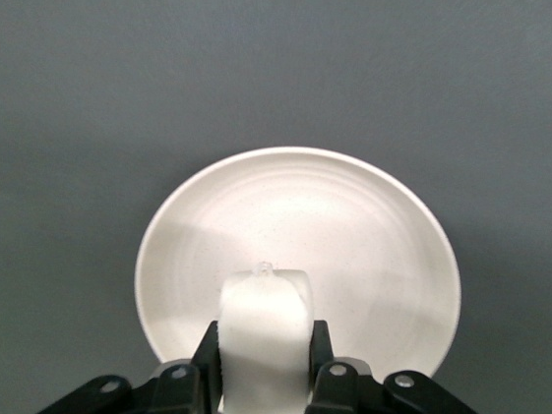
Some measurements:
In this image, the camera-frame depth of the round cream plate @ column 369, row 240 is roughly 0.241 metres.
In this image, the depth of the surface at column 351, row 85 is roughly 0.217 metres.
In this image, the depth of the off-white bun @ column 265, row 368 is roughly 0.138 metres.
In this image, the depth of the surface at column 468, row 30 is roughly 0.201 metres.
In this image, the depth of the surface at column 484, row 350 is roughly 0.257 metres.
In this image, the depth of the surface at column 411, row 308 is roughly 0.249 metres.
